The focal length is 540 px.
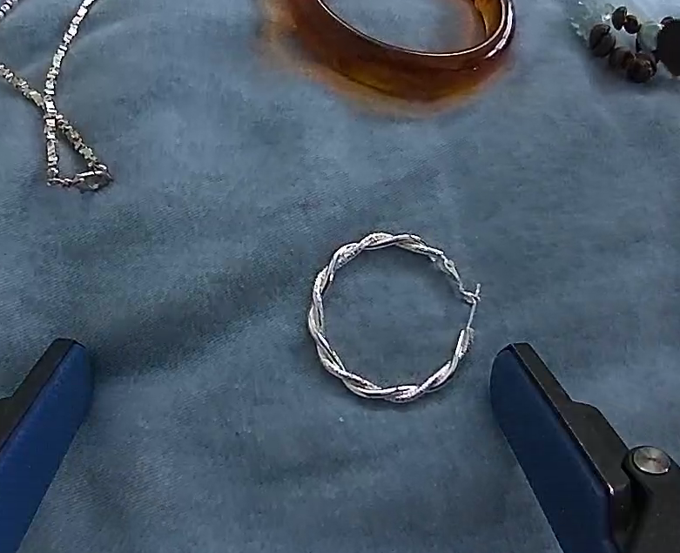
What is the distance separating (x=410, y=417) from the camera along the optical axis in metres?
0.113

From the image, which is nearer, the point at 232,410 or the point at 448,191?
the point at 232,410

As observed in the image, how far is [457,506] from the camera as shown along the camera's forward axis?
0.354 feet

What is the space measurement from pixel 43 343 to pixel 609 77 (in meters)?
0.185

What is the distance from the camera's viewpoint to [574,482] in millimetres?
79

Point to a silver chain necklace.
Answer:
[57, 58]

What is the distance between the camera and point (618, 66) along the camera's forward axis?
0.160 meters

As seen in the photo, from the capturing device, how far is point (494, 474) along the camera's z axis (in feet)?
0.366

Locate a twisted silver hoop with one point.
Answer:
[392, 242]

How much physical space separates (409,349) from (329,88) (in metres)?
0.072

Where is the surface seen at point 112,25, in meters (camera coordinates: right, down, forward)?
(-0.065, -0.071, 0.132)

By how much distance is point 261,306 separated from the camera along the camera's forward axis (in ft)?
0.377

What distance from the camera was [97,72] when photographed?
0.125 meters

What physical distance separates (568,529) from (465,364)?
0.048 m

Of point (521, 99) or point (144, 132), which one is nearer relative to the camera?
point (144, 132)

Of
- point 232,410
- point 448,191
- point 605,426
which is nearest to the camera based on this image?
point 605,426

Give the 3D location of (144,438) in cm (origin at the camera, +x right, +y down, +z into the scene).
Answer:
(-3.9, 3.4, 10.0)

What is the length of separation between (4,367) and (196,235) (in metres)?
0.052

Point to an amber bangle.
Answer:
(392, 58)

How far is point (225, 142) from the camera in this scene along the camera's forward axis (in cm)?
12.6
